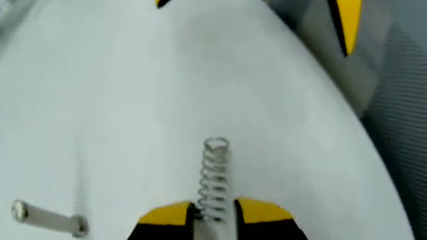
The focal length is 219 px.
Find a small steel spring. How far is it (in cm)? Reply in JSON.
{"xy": [214, 176], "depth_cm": 12.9}
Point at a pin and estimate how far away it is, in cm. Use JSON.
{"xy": [50, 216], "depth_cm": 8.3}
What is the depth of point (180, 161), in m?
0.139
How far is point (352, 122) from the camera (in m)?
0.145
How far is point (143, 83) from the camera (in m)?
0.180
